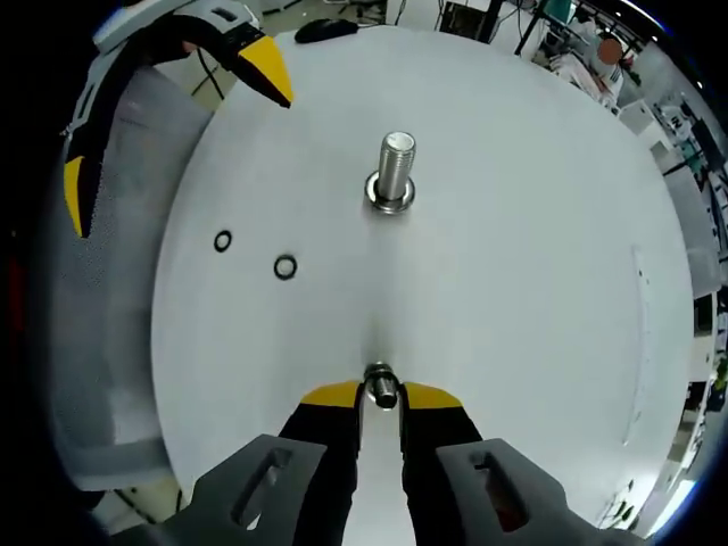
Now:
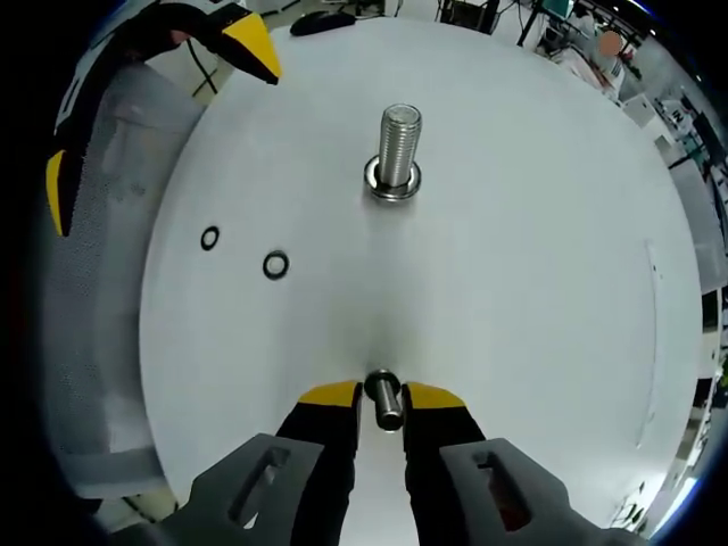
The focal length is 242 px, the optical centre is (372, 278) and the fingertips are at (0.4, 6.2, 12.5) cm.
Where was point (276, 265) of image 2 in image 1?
[286, 267]
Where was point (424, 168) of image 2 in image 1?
[418, 183]
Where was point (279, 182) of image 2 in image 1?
[287, 191]
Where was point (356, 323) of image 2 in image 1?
[356, 321]
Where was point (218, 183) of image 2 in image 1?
[229, 190]
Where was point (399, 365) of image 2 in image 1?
[397, 366]
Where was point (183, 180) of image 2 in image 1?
[194, 185]
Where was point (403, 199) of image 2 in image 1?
[398, 212]
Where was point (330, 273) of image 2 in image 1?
[333, 276]
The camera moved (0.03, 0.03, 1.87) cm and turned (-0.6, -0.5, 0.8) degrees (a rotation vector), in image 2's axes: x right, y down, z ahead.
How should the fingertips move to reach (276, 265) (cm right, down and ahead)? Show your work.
Match in image 1: (286, 267)
Lens distortion: small
Corrected for the turn = (286, 267) rotated by (0.6, 0.5, -0.8) degrees = (288, 266)
Disparity in x = 288 - 276 = 12 px
Pixels from centre = 288 - 372 = -84 px
Depth = (focal length * move right - pixels from centre * move ahead) / disparity = (242 * 0.03 - (-84) * 1.87) / 12 = (7.26 - (-157.08)) / 12 = 164.34 / 12 = 13.7 cm
Right of the camera: about -5.8 cm
Down from the camera: about -0.8 cm
Offset = (right, down, depth) - fingertips = (-5.8, -0.8, 13.7) - (0.4, 6.2, 12.5) = (-6.2, -7.0, 1.2) cm
Between the fingers? no
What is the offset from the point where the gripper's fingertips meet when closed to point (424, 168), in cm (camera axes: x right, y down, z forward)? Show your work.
Match in image 1: (418, 183)
Lens distortion: too large to triangulate
Depth by eye: about 16.0 cm
Right of the camera: about 3.8 cm
Down from the camera: about -8.0 cm
Offset = (right, down, depth) - fingertips = (3.8, -8.0, 16.0) - (0.4, 6.2, 12.5) = (3.4, -14.2, 3.5) cm
Between the fingers? no
